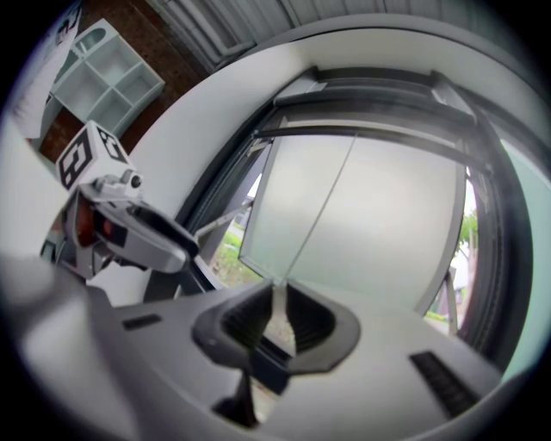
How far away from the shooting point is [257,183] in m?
0.599

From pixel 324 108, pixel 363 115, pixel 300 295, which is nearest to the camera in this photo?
pixel 300 295

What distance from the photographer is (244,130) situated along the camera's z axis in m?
0.485

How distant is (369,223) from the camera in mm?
394

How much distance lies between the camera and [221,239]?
642 mm

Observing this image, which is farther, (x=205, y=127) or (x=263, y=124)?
(x=263, y=124)

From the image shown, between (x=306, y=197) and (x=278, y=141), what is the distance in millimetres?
329

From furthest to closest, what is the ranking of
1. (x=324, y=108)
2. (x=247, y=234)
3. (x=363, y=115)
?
(x=247, y=234) → (x=324, y=108) → (x=363, y=115)

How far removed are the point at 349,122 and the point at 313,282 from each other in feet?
2.198

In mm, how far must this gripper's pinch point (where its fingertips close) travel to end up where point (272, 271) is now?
508

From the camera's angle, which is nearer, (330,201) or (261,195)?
(330,201)

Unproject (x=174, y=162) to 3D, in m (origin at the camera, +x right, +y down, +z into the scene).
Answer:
(-0.349, -0.184, 0.349)

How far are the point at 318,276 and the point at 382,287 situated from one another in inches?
9.26

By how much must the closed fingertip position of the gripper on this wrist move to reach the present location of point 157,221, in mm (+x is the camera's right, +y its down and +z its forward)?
(-155, -47, 31)

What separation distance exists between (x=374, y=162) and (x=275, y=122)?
1.552ft

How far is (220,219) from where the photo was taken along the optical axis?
1.675 feet

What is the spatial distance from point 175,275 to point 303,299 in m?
0.577

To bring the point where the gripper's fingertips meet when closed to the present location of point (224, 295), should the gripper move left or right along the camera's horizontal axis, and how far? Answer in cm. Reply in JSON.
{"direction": "left", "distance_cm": 2.4}

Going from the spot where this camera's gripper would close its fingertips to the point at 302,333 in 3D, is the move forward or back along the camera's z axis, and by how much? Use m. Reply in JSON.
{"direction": "back", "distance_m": 0.033}

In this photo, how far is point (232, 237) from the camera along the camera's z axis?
2.171m

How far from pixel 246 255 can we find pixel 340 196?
527 millimetres

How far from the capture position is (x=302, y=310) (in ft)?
0.250

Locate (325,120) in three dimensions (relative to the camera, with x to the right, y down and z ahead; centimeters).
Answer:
(21.4, -43.5, 48.4)

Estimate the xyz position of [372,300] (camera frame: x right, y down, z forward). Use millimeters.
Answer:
(332, 294, 352)

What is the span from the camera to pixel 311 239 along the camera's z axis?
498 millimetres

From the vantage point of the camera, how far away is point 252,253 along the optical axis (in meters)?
0.649
